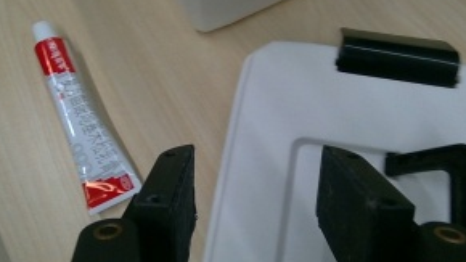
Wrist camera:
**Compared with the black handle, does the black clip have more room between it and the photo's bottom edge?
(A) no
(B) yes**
(B)

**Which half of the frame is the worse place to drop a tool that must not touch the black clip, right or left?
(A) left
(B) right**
(B)

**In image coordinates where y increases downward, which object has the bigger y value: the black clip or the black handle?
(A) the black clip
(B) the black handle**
(B)

